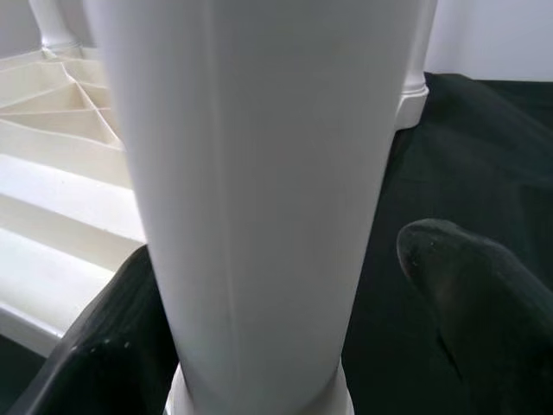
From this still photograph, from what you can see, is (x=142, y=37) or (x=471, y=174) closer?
(x=142, y=37)

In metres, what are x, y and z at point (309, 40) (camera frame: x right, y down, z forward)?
(0.004, -0.020, 0.043)

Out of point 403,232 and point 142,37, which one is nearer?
point 142,37

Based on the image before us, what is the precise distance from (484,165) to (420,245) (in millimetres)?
284

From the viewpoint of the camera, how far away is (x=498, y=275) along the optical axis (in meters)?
0.066

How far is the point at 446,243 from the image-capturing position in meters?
0.079

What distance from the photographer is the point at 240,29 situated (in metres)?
0.042

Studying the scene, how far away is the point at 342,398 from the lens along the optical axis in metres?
0.081

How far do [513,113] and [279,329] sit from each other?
47.4 centimetres

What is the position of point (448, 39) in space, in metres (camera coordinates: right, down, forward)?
(0.228, -0.215, 0.456)

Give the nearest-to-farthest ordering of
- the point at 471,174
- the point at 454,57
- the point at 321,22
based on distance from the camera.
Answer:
the point at 321,22 < the point at 471,174 < the point at 454,57

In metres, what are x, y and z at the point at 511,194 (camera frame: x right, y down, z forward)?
(0.188, -0.007, 0.275)

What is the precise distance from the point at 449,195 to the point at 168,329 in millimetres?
267

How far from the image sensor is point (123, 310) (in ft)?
0.193

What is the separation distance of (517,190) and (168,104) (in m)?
0.313

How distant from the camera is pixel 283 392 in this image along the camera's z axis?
65 mm

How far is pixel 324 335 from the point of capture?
6.4 centimetres

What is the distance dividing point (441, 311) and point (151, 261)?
64mm

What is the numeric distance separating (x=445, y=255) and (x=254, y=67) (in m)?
0.060

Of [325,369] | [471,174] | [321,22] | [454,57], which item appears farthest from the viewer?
[454,57]

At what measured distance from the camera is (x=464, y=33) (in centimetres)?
44.6

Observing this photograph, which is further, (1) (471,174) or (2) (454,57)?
(2) (454,57)

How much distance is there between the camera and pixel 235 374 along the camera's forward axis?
6.2 cm
